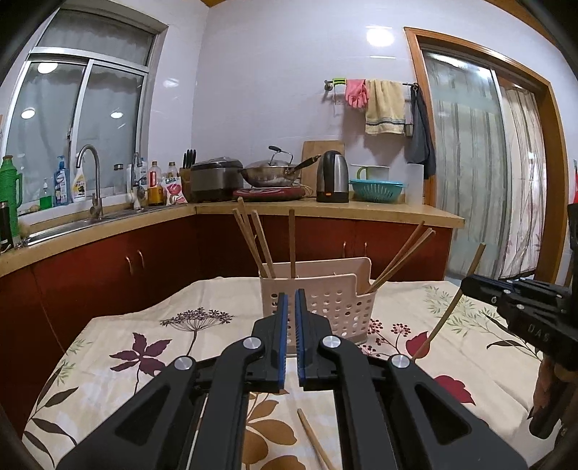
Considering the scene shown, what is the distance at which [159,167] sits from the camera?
113.4 centimetres

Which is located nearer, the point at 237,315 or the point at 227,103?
the point at 237,315

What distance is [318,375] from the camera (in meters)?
0.067

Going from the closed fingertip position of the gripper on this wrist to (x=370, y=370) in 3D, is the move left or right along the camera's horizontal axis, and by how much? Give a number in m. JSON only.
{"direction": "right", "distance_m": 0.027}

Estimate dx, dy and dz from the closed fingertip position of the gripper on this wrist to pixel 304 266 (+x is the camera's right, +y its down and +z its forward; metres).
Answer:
(0.023, 0.003, 0.228)

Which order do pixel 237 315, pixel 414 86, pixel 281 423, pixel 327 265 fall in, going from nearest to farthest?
pixel 281 423, pixel 327 265, pixel 237 315, pixel 414 86

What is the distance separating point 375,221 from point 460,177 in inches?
43.49

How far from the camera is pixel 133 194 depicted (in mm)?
1028

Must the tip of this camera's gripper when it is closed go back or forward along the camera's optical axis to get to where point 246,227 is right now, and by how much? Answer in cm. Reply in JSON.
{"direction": "forward", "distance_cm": 13.1}

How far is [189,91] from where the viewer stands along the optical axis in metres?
1.376

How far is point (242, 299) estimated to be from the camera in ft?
1.772

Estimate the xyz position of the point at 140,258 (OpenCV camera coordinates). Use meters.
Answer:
(-0.557, 0.055, 0.685)

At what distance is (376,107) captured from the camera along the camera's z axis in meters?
1.005

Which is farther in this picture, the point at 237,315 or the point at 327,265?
the point at 237,315

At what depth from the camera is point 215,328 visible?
39.9 centimetres

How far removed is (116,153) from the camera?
106.1 centimetres

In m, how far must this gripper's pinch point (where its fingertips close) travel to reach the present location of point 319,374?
0.065

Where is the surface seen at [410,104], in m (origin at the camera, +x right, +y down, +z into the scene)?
(0.709, -0.822, 0.976)

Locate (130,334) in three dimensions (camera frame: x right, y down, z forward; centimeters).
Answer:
(-32.9, 18.8, 33.8)

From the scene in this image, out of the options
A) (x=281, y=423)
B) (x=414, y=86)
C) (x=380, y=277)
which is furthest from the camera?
(x=414, y=86)

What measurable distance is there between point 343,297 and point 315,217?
512 mm

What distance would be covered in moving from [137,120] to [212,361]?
1757mm

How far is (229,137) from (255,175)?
2.114 feet

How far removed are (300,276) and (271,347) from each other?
28.0cm

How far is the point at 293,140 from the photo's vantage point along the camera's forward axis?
1297 mm

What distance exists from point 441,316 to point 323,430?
376 millimetres

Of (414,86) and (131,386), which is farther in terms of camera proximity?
(414,86)
